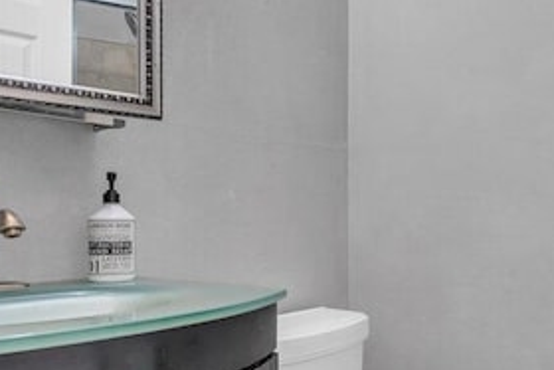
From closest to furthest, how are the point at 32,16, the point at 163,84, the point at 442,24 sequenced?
1. the point at 32,16
2. the point at 163,84
3. the point at 442,24

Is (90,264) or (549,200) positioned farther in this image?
(549,200)

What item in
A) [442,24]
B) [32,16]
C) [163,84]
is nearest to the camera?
[32,16]

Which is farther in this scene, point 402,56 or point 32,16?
point 402,56

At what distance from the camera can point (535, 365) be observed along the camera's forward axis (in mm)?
1508

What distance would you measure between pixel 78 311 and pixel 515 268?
1119 mm

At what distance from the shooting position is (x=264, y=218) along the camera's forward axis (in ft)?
5.50

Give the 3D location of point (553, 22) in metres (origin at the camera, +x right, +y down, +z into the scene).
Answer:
(0.73, -0.42, 1.53)

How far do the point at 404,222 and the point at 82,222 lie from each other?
949mm

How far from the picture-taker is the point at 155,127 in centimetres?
145

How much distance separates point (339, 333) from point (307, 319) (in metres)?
0.15

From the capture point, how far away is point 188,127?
59.8 inches

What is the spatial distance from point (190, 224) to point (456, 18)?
963mm

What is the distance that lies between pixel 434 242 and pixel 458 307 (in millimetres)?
202

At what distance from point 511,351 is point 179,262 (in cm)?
91

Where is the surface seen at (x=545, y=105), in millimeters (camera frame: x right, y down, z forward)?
(710, -207, 1534)

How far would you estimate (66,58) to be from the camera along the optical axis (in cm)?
125

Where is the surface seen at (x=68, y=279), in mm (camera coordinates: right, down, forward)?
(-428, 201, 1282)

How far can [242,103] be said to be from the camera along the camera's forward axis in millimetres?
1646

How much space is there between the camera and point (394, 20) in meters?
1.88

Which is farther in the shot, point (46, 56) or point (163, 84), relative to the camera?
point (163, 84)

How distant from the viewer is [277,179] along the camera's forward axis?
173 cm

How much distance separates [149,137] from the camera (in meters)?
1.44
